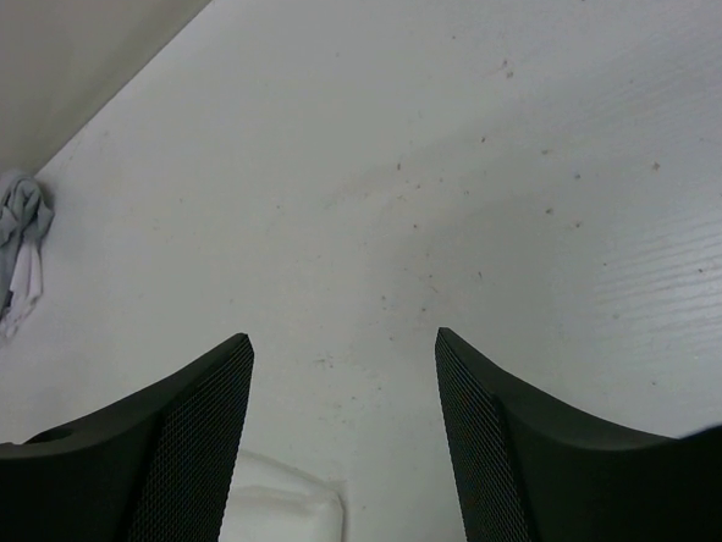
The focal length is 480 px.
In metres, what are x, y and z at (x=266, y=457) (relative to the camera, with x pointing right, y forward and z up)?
(-0.060, 0.302, -0.119)

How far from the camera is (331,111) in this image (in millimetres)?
331

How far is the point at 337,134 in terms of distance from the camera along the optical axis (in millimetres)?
322

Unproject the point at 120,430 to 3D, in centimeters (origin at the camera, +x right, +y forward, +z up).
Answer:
(-3.9, 7.6, -2.6)

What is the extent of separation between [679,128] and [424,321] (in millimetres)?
141

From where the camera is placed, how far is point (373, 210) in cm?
28.9

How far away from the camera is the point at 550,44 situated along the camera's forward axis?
240mm

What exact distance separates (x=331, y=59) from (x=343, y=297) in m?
0.175

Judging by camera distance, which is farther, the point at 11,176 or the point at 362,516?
the point at 11,176

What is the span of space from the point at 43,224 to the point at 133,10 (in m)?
0.305

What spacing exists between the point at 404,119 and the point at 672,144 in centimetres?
14.3

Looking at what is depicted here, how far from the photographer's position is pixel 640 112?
0.207m

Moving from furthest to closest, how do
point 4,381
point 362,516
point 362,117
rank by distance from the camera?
1. point 4,381
2. point 362,117
3. point 362,516

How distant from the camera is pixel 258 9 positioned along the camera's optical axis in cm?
41.8

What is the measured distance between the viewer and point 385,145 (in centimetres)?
29.4

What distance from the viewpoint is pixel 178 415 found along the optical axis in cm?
9.0

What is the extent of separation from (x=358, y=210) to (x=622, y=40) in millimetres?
159

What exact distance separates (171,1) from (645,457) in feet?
1.942

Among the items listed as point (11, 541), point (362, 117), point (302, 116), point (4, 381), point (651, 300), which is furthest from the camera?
point (4, 381)

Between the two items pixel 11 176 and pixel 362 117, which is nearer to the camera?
pixel 362 117

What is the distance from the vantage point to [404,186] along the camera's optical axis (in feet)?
0.914

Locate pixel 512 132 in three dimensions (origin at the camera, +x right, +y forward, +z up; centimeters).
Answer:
(7.6, 24.3, 7.0)

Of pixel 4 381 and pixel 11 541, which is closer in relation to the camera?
pixel 11 541
